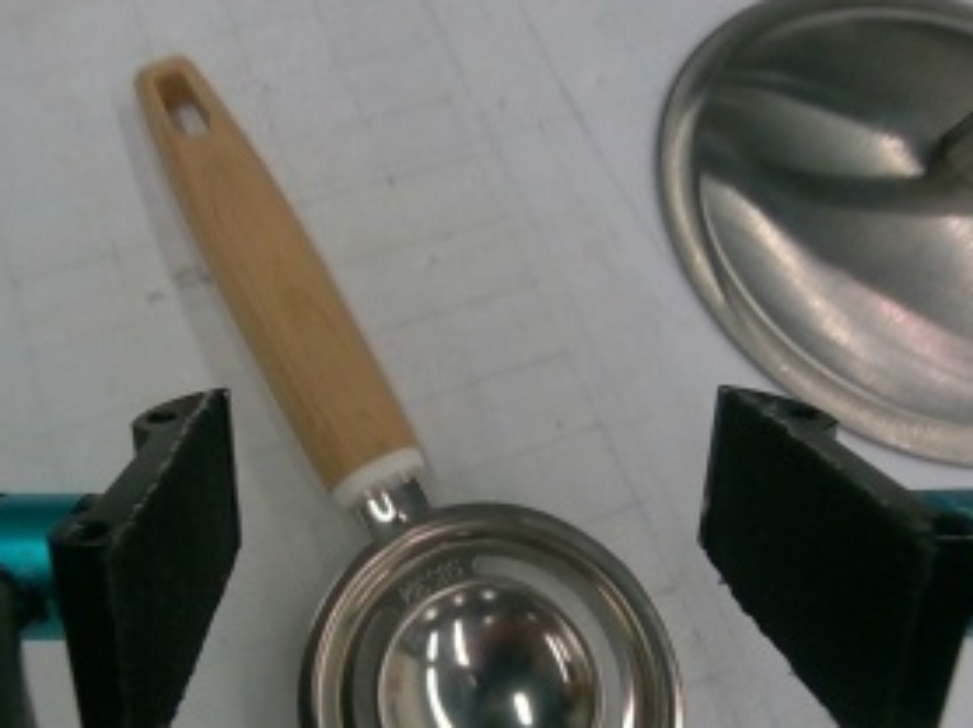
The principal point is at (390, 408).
Question: Give the wooden handle's coordinates in the camera frame, in mm, with axes x right, y down, z forward.
Answer: (-25, -26, 163)

